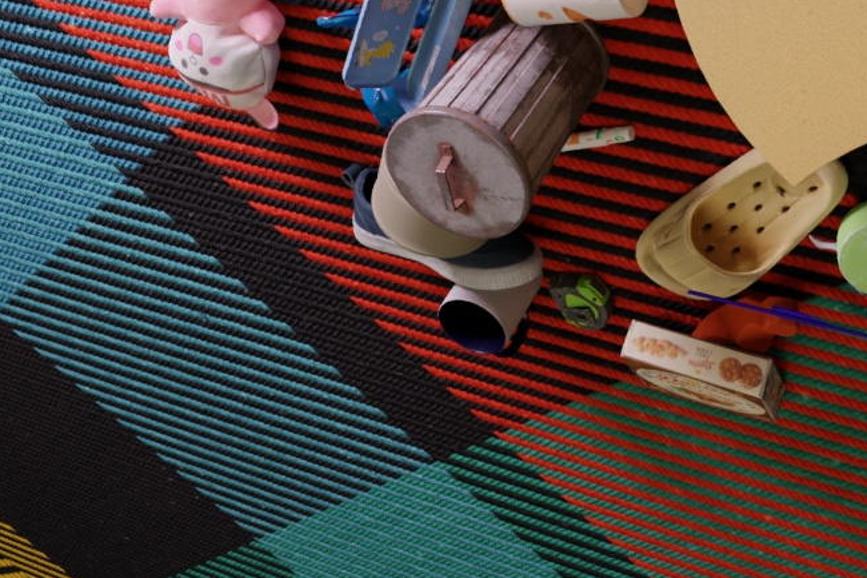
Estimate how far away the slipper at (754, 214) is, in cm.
112.9
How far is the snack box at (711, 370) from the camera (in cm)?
123.0
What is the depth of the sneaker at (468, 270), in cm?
127.0
